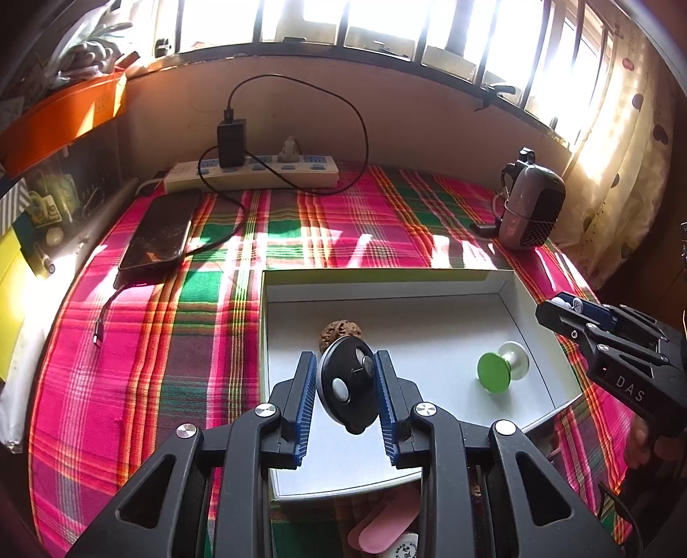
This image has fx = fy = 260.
Operator: Tell me if point [457, 103] is nearer to the camera than 900 millimeters.
Robot: yes
Operator: Judge whether point [310, 234] lies more than 200 millimeters away from the camera.
Robot: yes
Operator: Can you tell how far point [147, 192] is from the camera in millimetres? Just the number.
Robot: 303
Operator: Say the depth of point [311, 372]. Give it in millimetres. Just the number.
Robot: 102
Operator: From where this photo was taken, how far away is point [335, 452] in millimetres? Just the number.
Robot: 136
Operator: If I'm looking through this camera, how far away is point [390, 110] in millimetres? Just the number.
Robot: 383
Operator: Could you work out the distance between point [291, 429] and point [335, 452] in millimetres? Just the number.
Robot: 86
